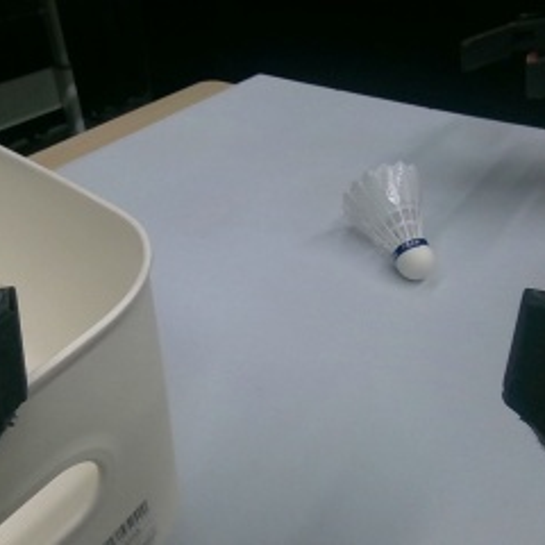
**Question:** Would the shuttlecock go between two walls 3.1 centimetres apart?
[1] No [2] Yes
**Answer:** [1] No

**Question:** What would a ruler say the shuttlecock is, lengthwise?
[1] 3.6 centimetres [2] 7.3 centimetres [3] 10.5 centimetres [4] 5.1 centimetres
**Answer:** [2] 7.3 centimetres

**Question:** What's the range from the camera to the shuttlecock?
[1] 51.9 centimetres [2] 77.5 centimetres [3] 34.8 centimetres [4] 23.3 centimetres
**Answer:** [3] 34.8 centimetres

